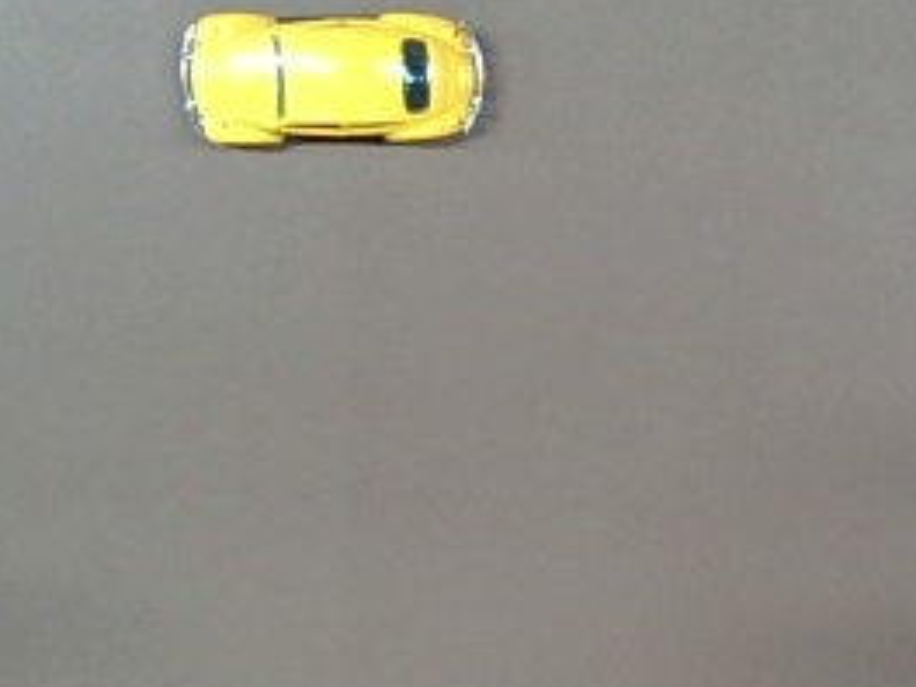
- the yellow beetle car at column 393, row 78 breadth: 4.2 centimeters.
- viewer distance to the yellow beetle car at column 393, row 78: 48.5 centimeters.
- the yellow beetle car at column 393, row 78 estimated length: 11.1 centimeters.
